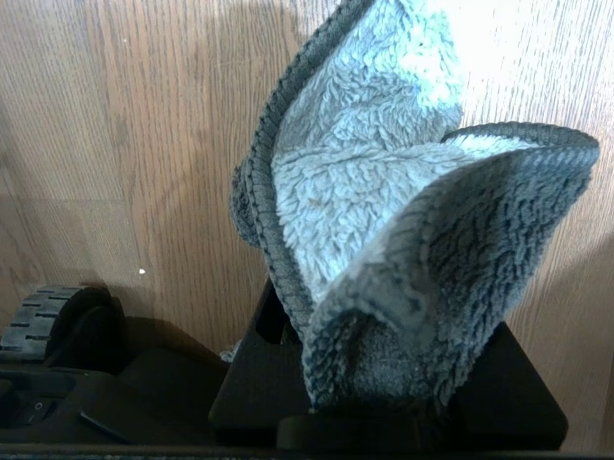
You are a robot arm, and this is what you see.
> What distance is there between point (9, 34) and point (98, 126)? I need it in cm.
12.2cm or so.
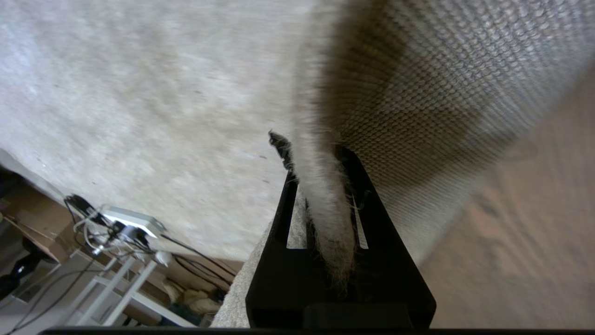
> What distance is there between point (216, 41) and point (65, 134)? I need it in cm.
50.2cm or so.
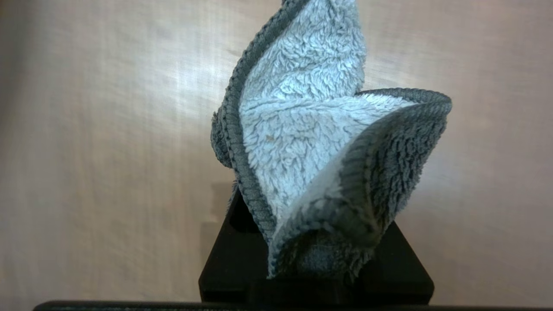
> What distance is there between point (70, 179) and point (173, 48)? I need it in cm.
12.4cm or so.
